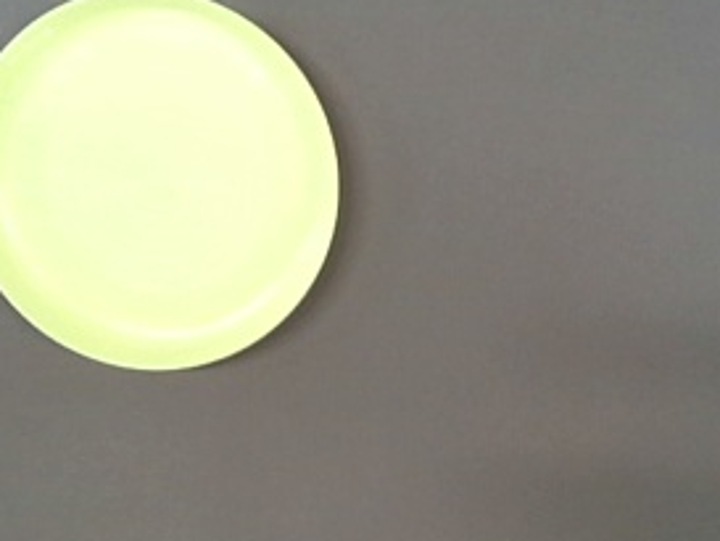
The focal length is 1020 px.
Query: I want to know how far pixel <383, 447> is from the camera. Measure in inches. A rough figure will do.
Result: Somewhere near 21in.
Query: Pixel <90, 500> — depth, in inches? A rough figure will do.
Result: Looks like 21in.
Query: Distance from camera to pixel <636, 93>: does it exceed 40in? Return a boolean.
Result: false
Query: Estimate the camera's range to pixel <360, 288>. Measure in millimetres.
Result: Close to 519mm.
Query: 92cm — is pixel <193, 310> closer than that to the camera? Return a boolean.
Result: true
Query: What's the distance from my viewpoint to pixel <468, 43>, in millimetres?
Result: Roughly 499mm from the viewpoint.
